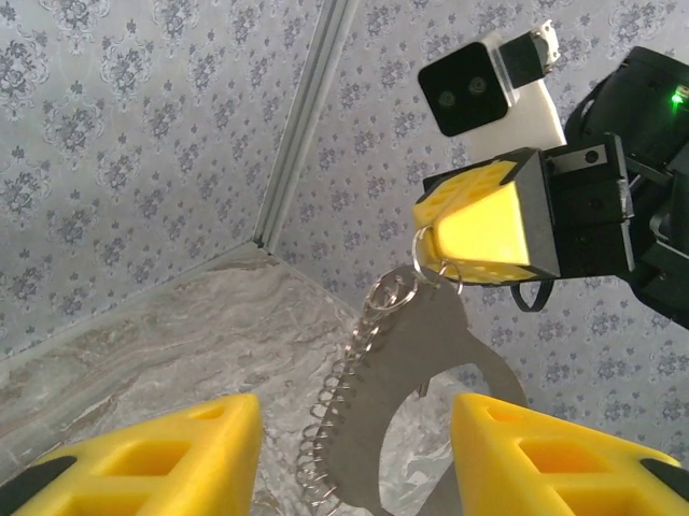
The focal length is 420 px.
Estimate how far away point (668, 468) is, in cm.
6.1
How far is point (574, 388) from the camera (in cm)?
76.7
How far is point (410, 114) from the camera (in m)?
0.731
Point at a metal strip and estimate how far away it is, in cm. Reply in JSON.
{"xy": [307, 117], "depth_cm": 80.6}
